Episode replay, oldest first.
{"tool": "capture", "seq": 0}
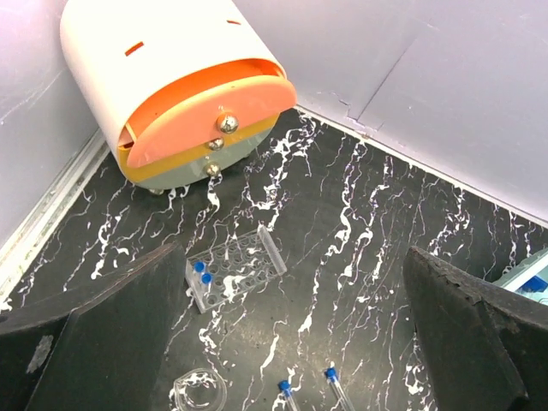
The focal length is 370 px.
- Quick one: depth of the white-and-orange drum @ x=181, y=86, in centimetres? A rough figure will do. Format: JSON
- {"answer_cm": 37}
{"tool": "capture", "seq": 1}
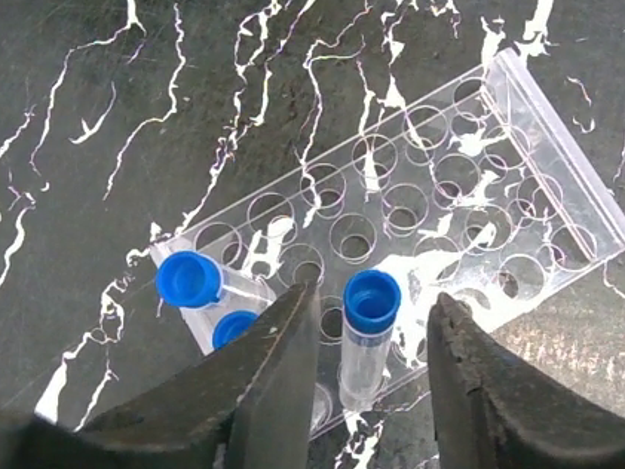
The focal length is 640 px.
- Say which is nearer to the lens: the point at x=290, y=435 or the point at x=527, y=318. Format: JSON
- {"answer": "point at x=290, y=435"}
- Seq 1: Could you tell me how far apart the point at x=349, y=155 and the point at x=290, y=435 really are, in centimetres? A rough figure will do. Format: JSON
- {"answer_cm": 14}
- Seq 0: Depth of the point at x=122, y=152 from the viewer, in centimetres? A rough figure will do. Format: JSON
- {"answer_cm": 41}
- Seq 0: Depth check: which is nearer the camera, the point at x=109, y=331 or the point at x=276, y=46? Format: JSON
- {"answer": "point at x=109, y=331"}
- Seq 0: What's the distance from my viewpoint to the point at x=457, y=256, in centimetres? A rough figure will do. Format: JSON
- {"answer_cm": 64}
